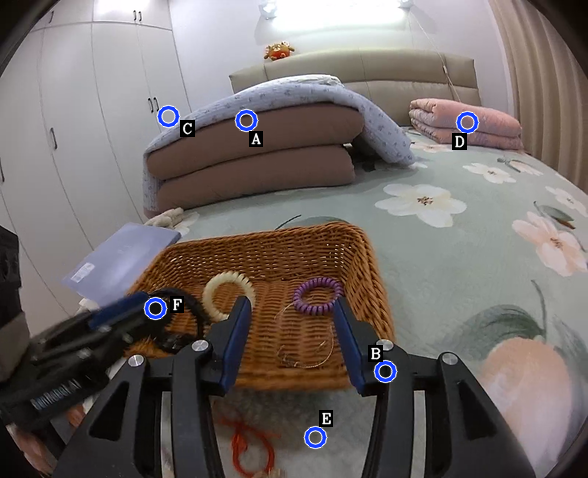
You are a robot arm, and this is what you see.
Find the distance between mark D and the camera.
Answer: Around 71.3 centimetres.
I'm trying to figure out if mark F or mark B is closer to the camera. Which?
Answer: Mark B.
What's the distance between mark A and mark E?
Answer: Around 60.6 centimetres.
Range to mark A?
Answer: Around 49.6 centimetres.
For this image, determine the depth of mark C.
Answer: Around 136.4 centimetres.
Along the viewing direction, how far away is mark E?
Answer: Around 13.0 centimetres.
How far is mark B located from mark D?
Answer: Around 120.6 centimetres.
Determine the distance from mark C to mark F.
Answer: Around 185.0 centimetres.
